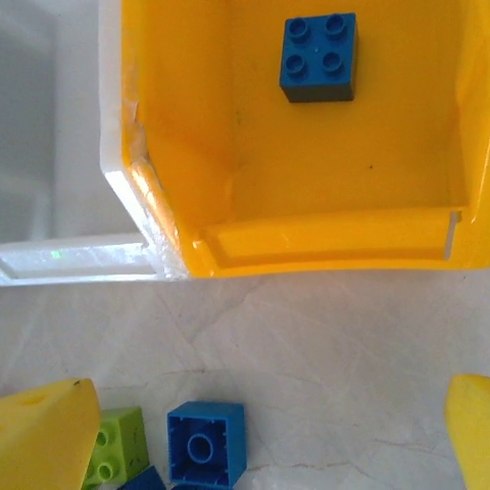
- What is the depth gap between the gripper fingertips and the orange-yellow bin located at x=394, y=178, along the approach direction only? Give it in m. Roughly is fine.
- Approximately 0.11 m.
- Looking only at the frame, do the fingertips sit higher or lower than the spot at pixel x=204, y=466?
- In the frame, the fingertips appear higher than the spot at pixel x=204, y=466.
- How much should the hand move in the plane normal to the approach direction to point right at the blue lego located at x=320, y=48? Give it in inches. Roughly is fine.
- To line the gripper up with the blue lego located at x=320, y=48 in its own frame, it should move 1 in right and 3 in up.
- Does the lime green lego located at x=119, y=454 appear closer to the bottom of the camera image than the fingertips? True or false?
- True.
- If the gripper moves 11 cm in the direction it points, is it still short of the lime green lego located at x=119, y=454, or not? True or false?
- false
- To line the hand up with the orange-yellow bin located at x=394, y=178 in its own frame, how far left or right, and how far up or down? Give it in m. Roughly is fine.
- The sideways and vertical offset from the gripper's axis to the orange-yellow bin located at x=394, y=178 is 0.06 m right and 0.02 m up.
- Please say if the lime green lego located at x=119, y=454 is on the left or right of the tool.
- It's left for the lime green lego located at x=119, y=454.
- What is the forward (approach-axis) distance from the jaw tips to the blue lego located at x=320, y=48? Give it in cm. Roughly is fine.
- 13 cm.
